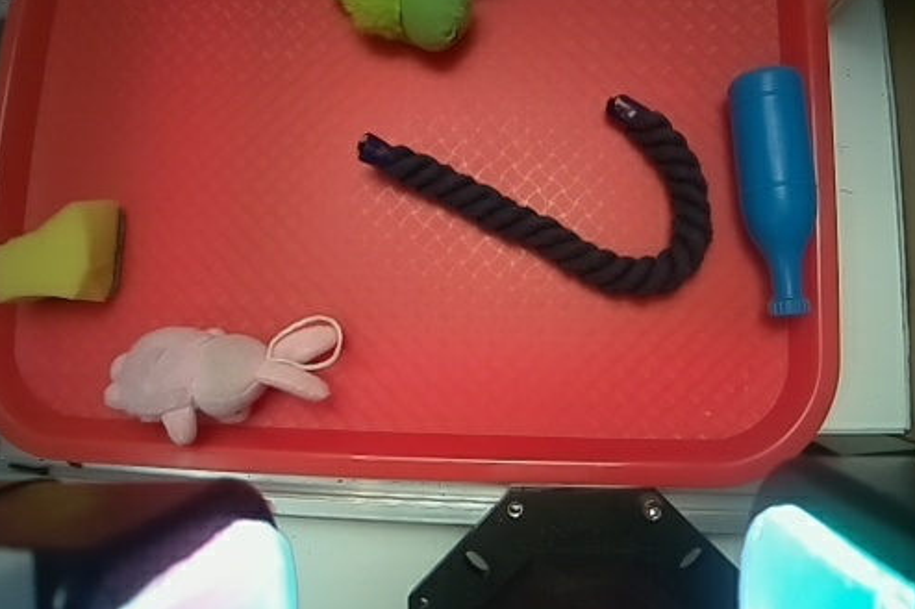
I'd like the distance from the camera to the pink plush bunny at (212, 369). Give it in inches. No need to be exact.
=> It's 10in away.
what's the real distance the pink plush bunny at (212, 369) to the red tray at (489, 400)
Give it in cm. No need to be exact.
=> Looks like 12cm.
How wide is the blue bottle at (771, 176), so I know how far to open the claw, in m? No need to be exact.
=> It measures about 0.03m.
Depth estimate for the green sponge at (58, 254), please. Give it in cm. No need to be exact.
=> Roughly 27cm from the viewpoint.
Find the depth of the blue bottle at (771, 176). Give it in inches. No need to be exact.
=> It's 11in away.
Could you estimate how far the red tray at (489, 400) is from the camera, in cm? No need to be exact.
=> Close to 29cm.
